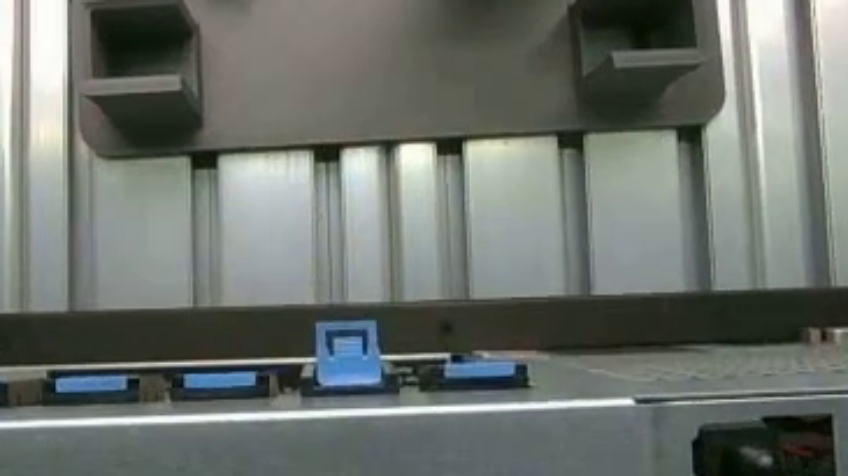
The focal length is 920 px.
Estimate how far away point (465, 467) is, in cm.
12.3
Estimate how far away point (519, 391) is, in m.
0.140
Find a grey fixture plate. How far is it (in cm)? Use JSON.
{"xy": [370, 35], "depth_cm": 29.9}
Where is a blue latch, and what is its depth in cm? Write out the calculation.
Location: (349, 358)
Endpoints: (318, 356), (380, 353)
Apparent size = √((380 - 318)² + (356 - 353)²) = 62 px
Physical size ≈ 1.1 cm
Depth = focal length × physical size / apparent size = 920 × 1.1 / 62 = 16.3 cm
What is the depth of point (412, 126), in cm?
29.7
